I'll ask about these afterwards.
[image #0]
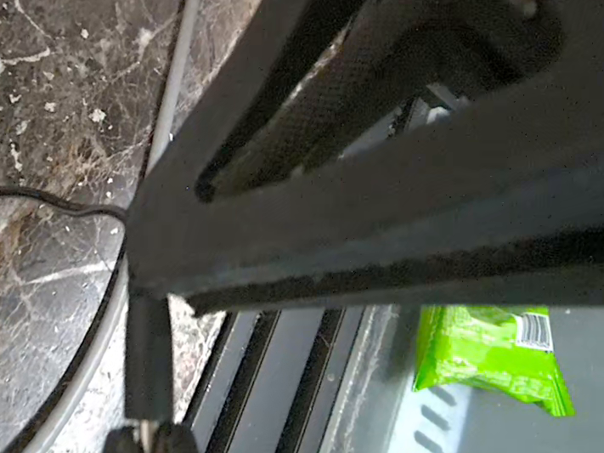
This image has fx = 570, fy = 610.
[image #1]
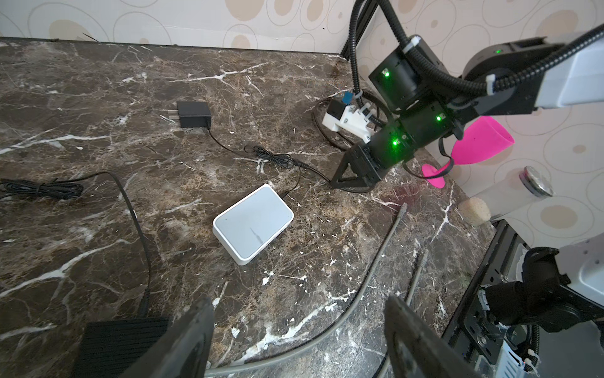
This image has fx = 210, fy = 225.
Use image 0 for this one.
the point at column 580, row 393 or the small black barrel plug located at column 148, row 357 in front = The small black barrel plug located at column 148, row 357
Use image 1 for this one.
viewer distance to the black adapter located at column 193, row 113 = 14 inches
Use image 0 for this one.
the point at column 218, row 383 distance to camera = 9 inches
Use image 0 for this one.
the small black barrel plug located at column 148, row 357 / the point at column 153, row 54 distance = 7 inches
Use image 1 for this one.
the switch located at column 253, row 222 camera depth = 12 inches
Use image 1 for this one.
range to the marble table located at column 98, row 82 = 13 inches
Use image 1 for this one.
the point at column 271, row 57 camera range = 23 inches
